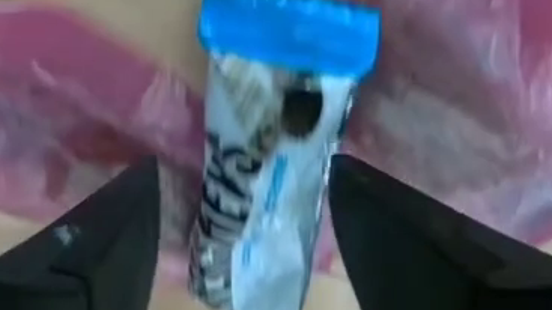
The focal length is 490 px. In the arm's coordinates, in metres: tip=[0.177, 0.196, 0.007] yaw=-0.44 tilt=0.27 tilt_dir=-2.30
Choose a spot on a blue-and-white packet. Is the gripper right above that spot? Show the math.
Blue-and-white packet: at (282, 116)
Going straight down, the gripper lands at: (259, 181)
Error right in the picture ≈ 0.003 m
Error up in the picture ≈ 0.022 m
Picture right, in the arm's axes = (cos(yaw), sin(yaw)) = (cos(-0.44), sin(-0.44)) = (0.905, -0.426)
Picture up, in the arm's axes = (-sin(yaw), cos(yaw)) = (0.426, 0.905)
Move = error right × picture right + error up × picture up = 0.003 × (0.905, -0.426) + 0.022 × (0.426, 0.905) = (0.012, 0.019) m
Goal = tip + move = (0.177, 0.196) + (0.012, 0.019) = (0.189, 0.215) m
Distance to move = √(0.012² + 0.019²) = 0.022 m
Lined up (within 0.02 m)? 0.022 ≥ 0.02, so no
